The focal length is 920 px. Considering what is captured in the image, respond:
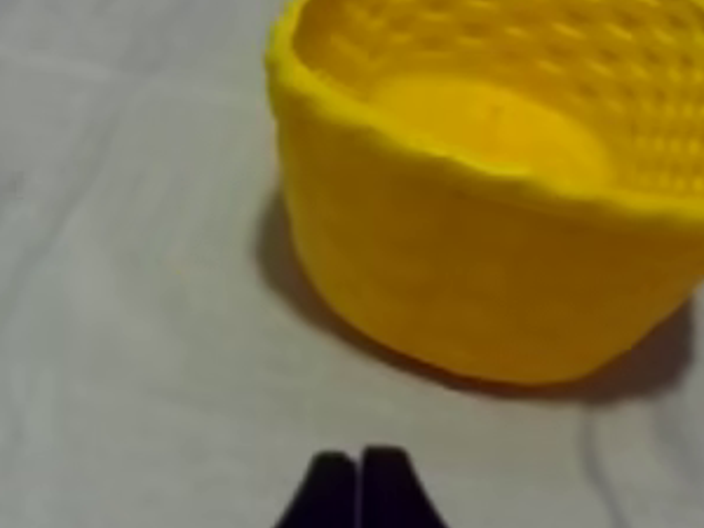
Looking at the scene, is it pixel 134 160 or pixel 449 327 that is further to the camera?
pixel 134 160

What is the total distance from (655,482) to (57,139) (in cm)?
28.7

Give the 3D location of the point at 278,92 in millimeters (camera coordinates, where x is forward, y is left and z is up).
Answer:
(280, 23, 53)

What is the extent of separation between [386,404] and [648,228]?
0.11 meters

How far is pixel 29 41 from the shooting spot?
438mm

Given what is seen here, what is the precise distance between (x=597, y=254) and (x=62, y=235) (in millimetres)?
206

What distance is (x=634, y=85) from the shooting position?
43.0 centimetres

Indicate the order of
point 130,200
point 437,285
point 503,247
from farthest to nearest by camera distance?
1. point 130,200
2. point 437,285
3. point 503,247

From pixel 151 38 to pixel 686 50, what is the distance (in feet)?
0.88

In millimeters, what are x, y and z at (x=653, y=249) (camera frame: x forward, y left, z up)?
(266, -91, 4)

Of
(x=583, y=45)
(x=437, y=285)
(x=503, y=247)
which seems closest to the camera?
(x=503, y=247)

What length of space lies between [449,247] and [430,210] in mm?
16

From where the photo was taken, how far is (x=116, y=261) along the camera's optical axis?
13.64 inches

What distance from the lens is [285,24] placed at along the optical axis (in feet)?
0.94

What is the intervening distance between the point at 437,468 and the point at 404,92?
21.1cm

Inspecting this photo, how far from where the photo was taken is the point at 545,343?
30.8 centimetres

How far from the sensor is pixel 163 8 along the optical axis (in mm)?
477

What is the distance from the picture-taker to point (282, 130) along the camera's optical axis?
0.966 ft

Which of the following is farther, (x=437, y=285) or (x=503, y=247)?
(x=437, y=285)

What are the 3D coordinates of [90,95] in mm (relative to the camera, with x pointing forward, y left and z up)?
(415, 124, 80)

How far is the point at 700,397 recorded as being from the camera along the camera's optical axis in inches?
13.68

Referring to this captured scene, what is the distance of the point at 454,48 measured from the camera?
45.2 centimetres

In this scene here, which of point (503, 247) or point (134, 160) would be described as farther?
point (134, 160)
